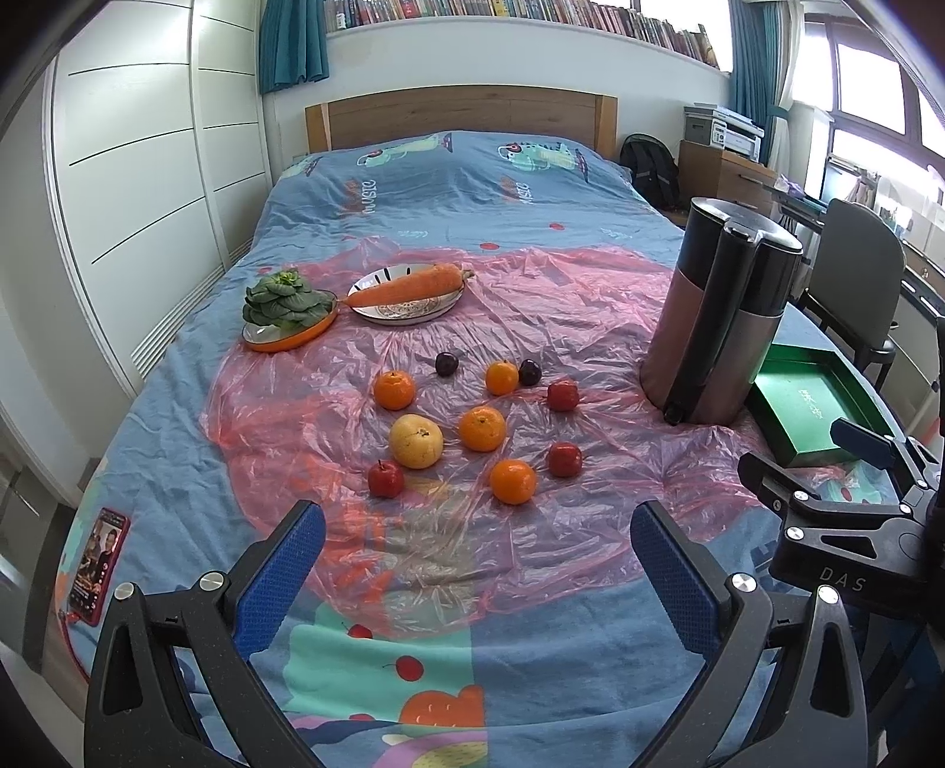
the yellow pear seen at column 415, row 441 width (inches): 2.0
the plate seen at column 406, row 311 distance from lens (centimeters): 54.9
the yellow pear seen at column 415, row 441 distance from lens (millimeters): 324
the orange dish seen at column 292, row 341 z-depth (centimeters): 47.8
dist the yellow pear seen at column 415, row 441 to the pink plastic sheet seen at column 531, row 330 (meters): 0.236
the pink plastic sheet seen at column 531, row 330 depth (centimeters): 47.3
